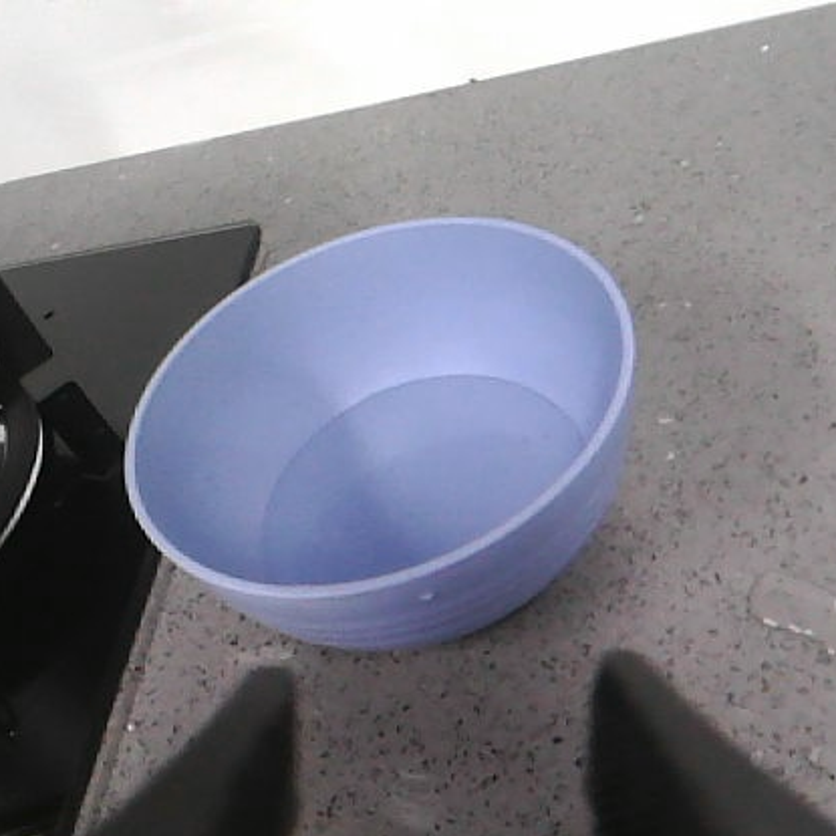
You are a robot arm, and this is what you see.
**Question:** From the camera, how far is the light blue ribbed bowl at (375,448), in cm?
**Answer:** 34.5 centimeters

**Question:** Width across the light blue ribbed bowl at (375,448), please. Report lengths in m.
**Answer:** 0.143 meters

